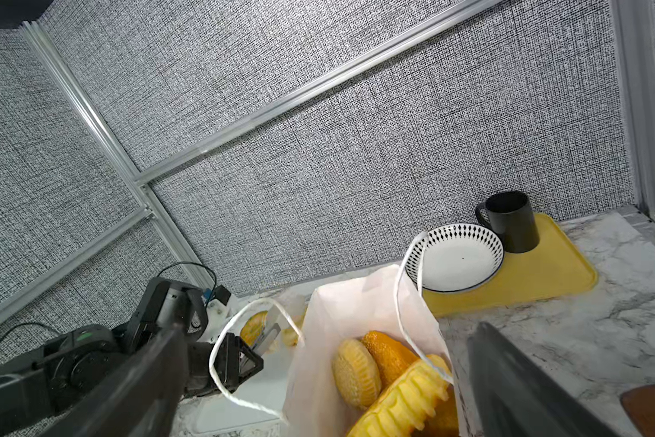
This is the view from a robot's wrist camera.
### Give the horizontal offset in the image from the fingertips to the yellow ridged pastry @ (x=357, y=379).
About 1.4 in right, I think.

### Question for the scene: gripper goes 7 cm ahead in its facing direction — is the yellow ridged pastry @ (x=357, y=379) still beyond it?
yes

